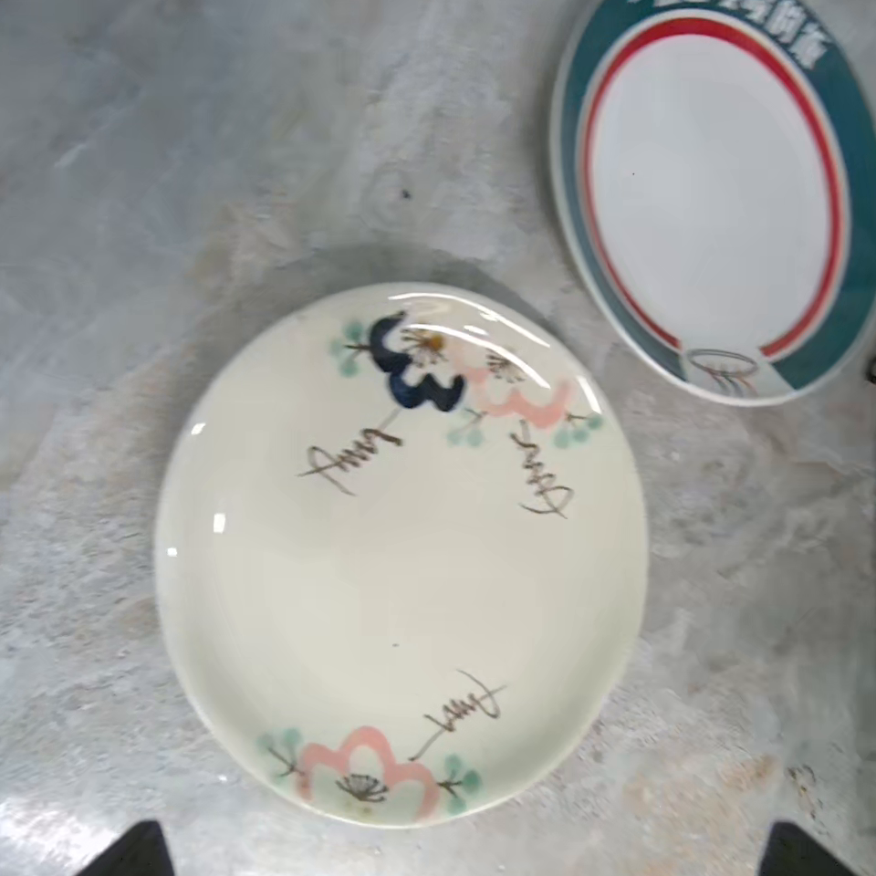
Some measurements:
From the wrist camera view, is the teal-rimmed white plate at (716, 169) on the gripper's left side?
=> No
How far away along the pointing direction is the teal-rimmed white plate at (716, 169) from the gripper fingertips? (Unit: cm)
=> Estimated 29.0 cm.
